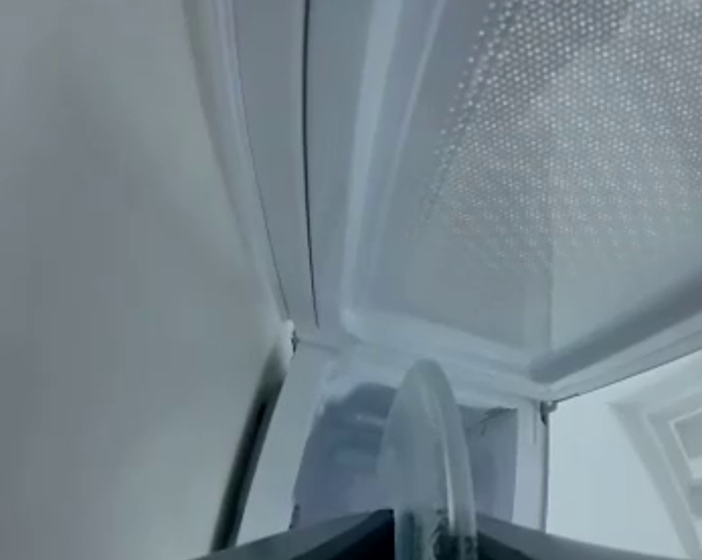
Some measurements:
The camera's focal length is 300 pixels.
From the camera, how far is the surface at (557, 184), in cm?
It's 9.1 cm away.
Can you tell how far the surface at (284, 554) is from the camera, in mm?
Roughly 61 mm from the viewpoint.
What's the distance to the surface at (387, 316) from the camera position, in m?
Depth: 0.194 m.
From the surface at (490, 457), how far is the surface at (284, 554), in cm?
approx 25.1 cm
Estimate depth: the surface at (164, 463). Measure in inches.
I'd say 4.4 in.
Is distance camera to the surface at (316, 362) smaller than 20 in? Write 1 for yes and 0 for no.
1
